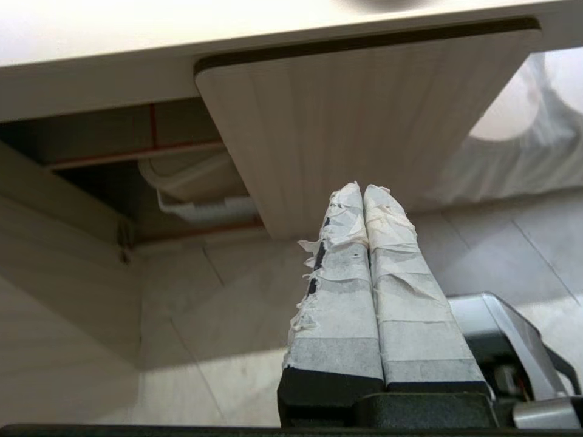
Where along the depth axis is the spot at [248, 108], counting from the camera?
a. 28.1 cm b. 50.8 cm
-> b.
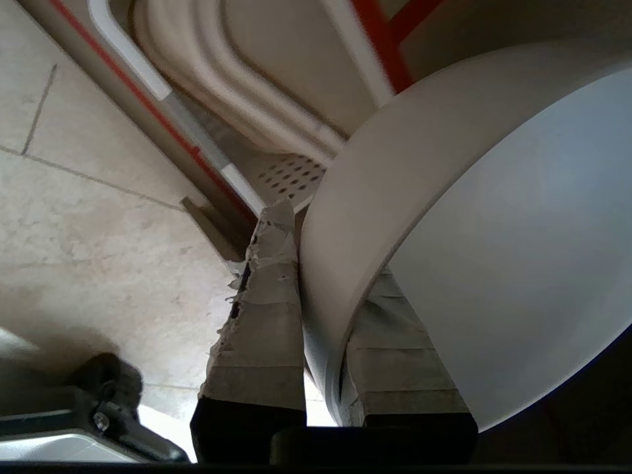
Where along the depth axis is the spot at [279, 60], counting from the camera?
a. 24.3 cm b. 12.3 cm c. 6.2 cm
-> a.
